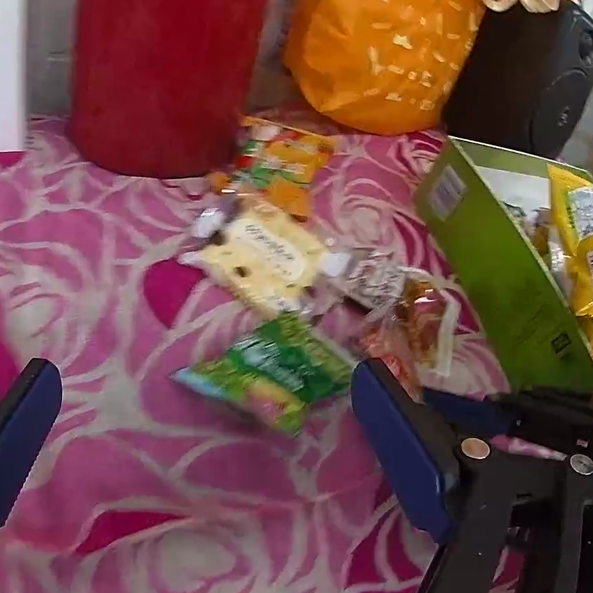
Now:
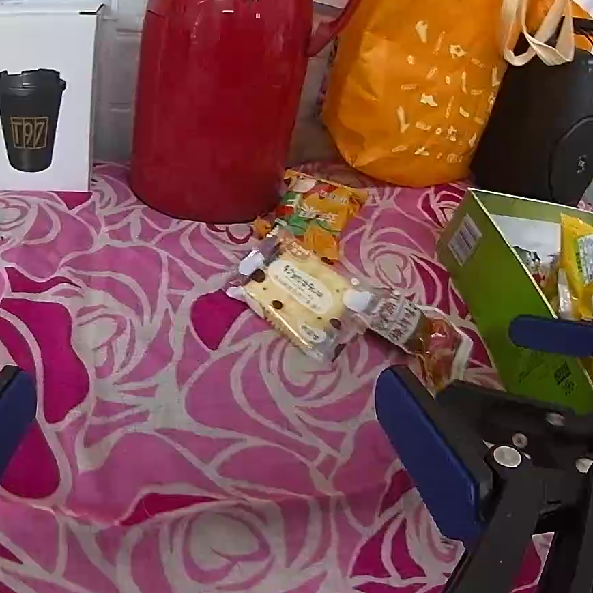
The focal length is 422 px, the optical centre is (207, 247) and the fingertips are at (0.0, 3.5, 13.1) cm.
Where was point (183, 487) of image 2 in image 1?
[144, 502]
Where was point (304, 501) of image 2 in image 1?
[285, 509]
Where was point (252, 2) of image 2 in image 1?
out of view
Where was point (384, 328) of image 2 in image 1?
[364, 295]
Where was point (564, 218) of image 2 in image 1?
[553, 171]
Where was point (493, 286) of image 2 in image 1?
[479, 244]
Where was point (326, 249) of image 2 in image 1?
[293, 203]
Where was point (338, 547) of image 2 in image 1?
[328, 557]
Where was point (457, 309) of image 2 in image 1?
[440, 268]
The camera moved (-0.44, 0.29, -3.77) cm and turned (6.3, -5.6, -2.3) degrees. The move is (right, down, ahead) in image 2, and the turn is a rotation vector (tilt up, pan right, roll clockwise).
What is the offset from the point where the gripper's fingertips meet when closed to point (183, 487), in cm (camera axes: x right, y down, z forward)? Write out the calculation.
In image 1: (144, 502)
Lens distortion: large, but it has little effect on this depth
With the camera's turn undone = (144, 502) rotated by (-6.3, 5.6, 2.3) degrees = (171, 564)
Disparity in y = 564 − 487 = 77 px
Pixels from centre = 564 − 247 = 317 px
Depth = (focal length × move down − pixels from centre × move ahead) ÷ disparity = (422 × 0.29 − 317 × (-3.77)) ÷ 77 = (122.38 − (-1195.09)) ÷ 77 = 1317.47 ÷ 77 = 17.1 cm
Right of the camera ≈ -1.1 cm
Down from the camera ≈ 11.1 cm
From the fingertips = (right, down, depth) − fingertips = (-1.1, 11.1, 17.1) − (0.0, 3.5, 13.1) = (-1.1, 7.6, 4.0) cm
Between the fingers? no
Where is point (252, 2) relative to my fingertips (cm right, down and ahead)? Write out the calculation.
In image 1: out of view, so can't triangulate
Estimated depth ≈ 24.8 cm
Right of the camera ≈ 3.1 cm
Down from the camera ≈ -16.5 cm
From the fingertips = (right, down, depth) − fingertips = (3.1, -16.5, 24.8) − (0.0, 3.5, 13.1) = (3.1, -20.0, 11.7) cm
Between the fingers? no
